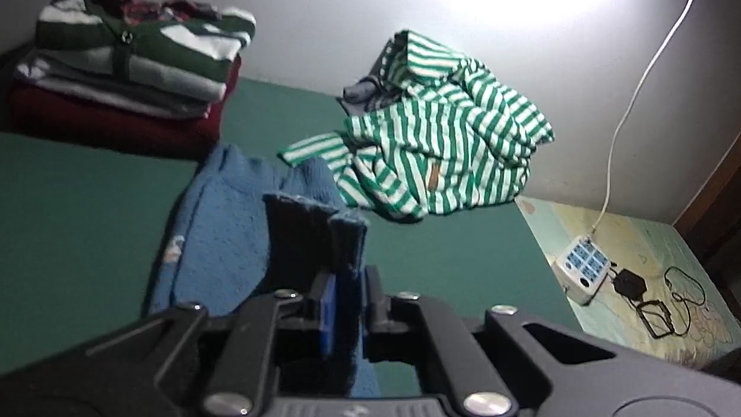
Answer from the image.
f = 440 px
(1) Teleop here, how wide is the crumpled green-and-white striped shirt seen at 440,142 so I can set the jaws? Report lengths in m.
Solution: It measures about 0.30 m.
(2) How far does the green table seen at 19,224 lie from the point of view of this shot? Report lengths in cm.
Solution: About 31 cm from the camera.
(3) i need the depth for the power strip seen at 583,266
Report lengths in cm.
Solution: 73 cm, roughly.
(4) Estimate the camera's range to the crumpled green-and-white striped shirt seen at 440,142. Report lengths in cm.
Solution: It's about 58 cm away.
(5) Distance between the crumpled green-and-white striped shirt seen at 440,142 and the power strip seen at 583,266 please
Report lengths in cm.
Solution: Approximately 40 cm.
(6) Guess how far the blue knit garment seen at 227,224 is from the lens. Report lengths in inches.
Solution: 15 in.
